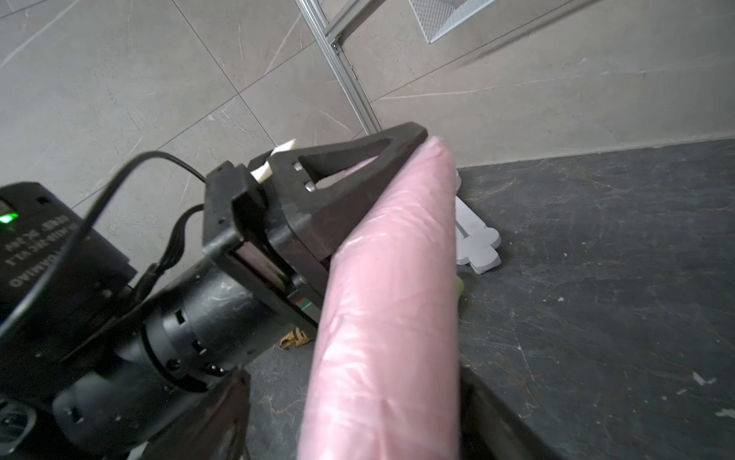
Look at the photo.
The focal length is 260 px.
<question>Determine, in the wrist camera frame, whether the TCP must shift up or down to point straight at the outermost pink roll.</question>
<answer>up</answer>
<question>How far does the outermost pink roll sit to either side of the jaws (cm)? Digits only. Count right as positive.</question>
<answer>+1.6</answer>
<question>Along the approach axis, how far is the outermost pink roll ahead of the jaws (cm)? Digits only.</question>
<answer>1.1</answer>
